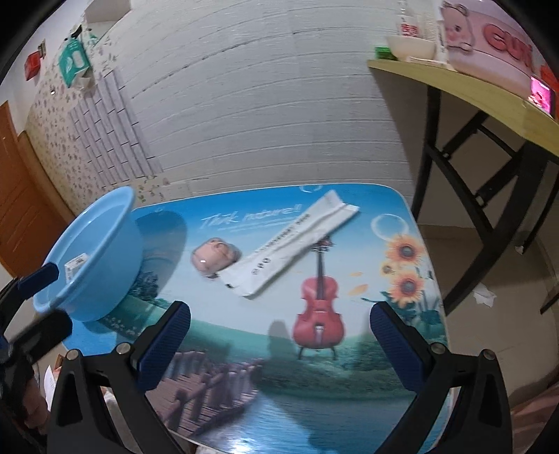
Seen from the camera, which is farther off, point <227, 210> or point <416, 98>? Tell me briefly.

Between point <227, 210> and point <416, 98>, the one lying at greater depth is point <416, 98>.

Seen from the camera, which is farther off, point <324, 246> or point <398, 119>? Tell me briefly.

Between point <324, 246> and point <398, 119>, the one lying at greater depth is point <398, 119>.

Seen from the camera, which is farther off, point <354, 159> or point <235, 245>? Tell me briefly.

Between point <354, 159> and point <235, 245>, the one lying at greater depth is point <354, 159>.

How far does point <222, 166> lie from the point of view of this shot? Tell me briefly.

From the lens, point <222, 166> is about 80.8 centimeters away.

